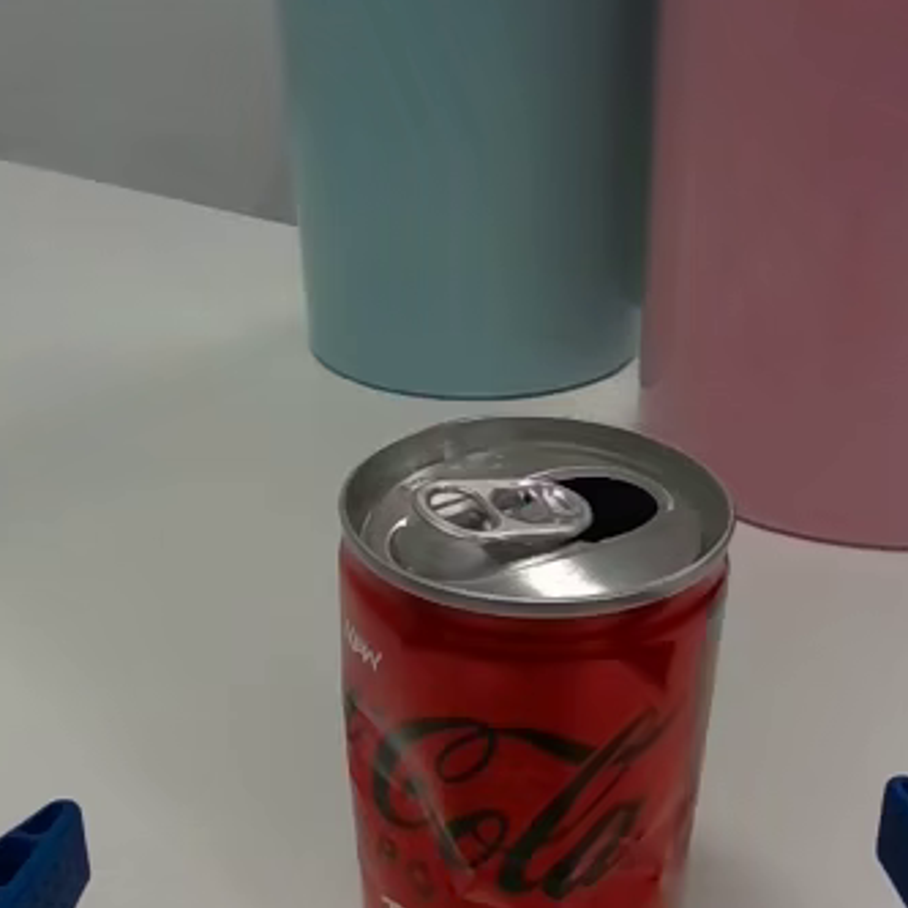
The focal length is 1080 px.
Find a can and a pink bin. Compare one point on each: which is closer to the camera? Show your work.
Can: pixel (530, 663), depth ~ 12.5 cm
Pink bin: pixel (898, 197), depth ~ 27.9 cm
Comparison: 12.5 < 27.9
Closer: can
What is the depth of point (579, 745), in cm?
13.1
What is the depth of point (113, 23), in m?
1.51
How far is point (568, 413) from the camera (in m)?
0.42
